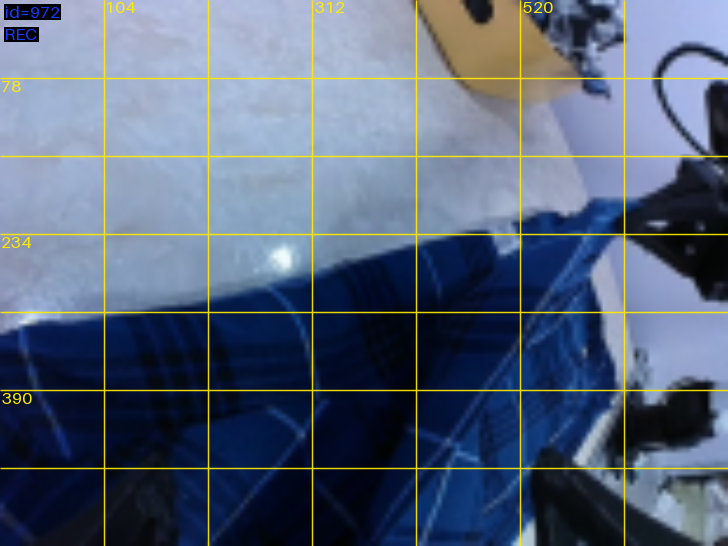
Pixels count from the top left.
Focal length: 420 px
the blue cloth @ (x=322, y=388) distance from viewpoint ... 202mm
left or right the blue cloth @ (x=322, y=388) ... Left
